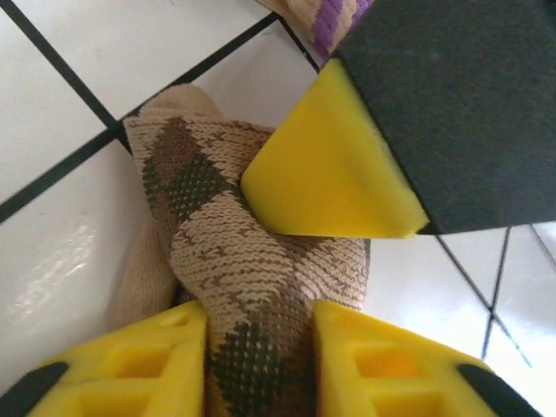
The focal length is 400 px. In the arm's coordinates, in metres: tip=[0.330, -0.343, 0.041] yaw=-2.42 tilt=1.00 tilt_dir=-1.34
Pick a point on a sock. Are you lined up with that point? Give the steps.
Sock: at (234, 236)
Going straight down, the gripper lands at: (258, 322)
Gap right in the image ≈ -0.012 m
Gap up in the image ≈ 0.018 m
Image right, in the arm's axes = (cos(yaw), sin(yaw)) = (cos(-2.42), sin(-2.42)) = (-0.751, -0.661)
Image up, in the arm's axes = (-sin(yaw), cos(yaw)) = (0.661, -0.751)
Move = gap right * image right + gap up * image up = -0.012 * (-0.751, -0.661) + 0.018 * (0.661, -0.751) = (0.021, -0.006) m
Goal = tip + move = (0.330, -0.343) + (0.021, -0.006) = (0.351, -0.349) m
Distance to move = sqrt(0.021^2 + (-0.006)^2) = 0.022 m
Lined up (within 0.02 m)? 0.022 >= 0.02, so no
